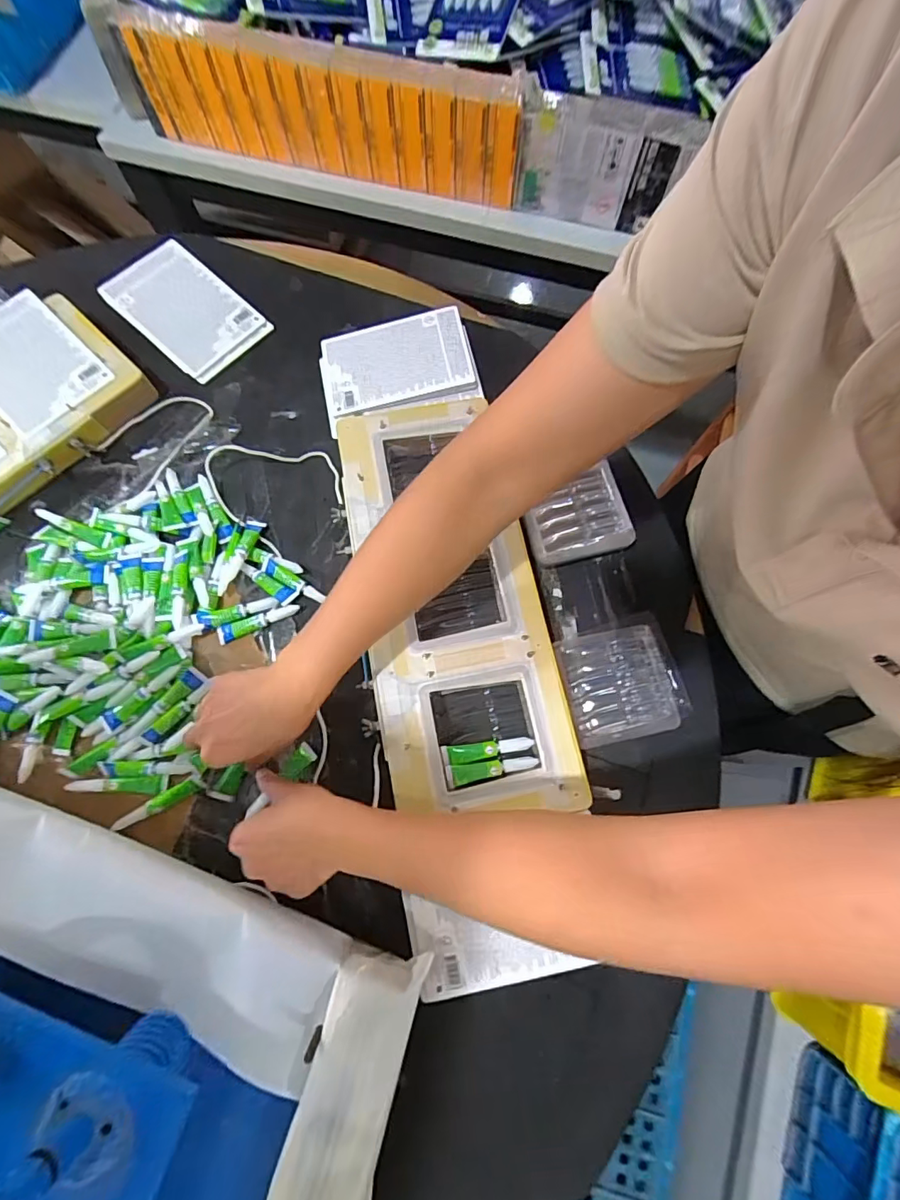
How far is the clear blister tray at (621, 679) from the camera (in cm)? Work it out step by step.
Edges: (610, 629), (641, 738)
Real size ~ 11.1 cm
Size in pixels = sqrt((641 - 610)**2 + (738 - 629)**2) = 113 px
Focal length ~ 490 px
Depth = focal length * real size / size in pixels = 490 * 11.1 / 113 = 48.1 cm
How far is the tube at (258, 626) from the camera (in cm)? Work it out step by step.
Edges: (218, 637), (298, 605)
Real size ~ 8.7 cm
Size in pixels = sqrt((298 - 218)**2 + (637 - 605)**2) = 86 px
Depth = focal length * real size / size in pixels = 490 * 8.7 / 86 = 49.6 cm
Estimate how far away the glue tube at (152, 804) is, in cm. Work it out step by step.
Edges: (112, 831), (201, 780)
Real size ~ 9.1 cm
Size in pixels = sqrt((201 - 112)**2 + (831 - 780)**2) = 103 px
Depth = focal length * real size / size in pixels = 490 * 9.1 / 103 = 43.3 cm
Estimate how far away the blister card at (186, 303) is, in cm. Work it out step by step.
Edges: (133, 263), (239, 358)
Real size ~ 17.5 cm
Size in pixels = sqrt((239 - 133)**2 + (358 - 263)**2) = 142 px
Depth = focal length * real size / size in pixels = 490 * 17.5 / 142 = 60.4 cm
